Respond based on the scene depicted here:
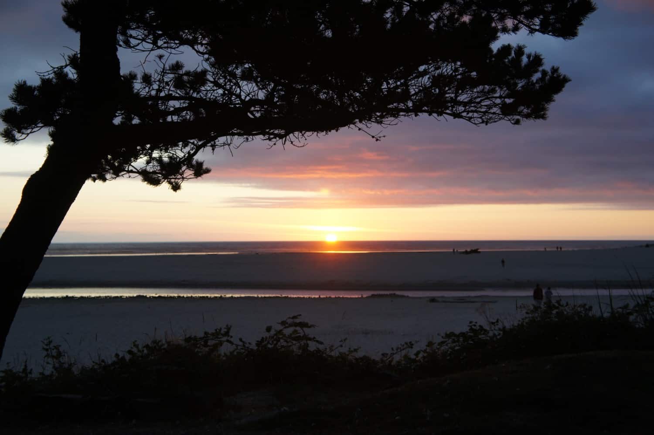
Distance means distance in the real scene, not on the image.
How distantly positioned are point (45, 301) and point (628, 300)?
81.8ft

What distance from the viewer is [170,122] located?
5.46m

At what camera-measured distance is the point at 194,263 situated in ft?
185

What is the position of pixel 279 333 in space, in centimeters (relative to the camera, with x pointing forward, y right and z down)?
(688, -63, 153)

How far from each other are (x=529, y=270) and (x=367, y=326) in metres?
32.2

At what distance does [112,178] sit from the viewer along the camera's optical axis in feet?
21.9

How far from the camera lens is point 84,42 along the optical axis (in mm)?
4859

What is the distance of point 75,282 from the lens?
124 feet

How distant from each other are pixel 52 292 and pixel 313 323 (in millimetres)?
22325

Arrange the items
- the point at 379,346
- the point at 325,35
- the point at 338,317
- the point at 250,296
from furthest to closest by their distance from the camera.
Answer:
1. the point at 250,296
2. the point at 338,317
3. the point at 379,346
4. the point at 325,35

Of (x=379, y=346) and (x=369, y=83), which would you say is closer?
(x=369, y=83)

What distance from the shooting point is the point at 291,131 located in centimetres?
561

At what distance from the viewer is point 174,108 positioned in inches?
222

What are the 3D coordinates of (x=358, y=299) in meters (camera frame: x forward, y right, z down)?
(23.33, 1.40, 3.67)

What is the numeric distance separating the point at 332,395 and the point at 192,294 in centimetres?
2519

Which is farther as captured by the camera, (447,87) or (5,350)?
(5,350)

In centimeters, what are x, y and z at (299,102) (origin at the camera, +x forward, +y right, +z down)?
(558, -29, -123)

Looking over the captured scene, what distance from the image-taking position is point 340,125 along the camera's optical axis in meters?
5.56

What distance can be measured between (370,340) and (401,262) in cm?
4475

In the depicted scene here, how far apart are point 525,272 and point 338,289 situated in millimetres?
17095

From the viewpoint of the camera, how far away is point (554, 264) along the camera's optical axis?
165 ft

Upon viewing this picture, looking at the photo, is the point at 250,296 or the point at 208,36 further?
the point at 250,296

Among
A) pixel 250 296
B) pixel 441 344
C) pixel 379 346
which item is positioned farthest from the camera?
pixel 250 296
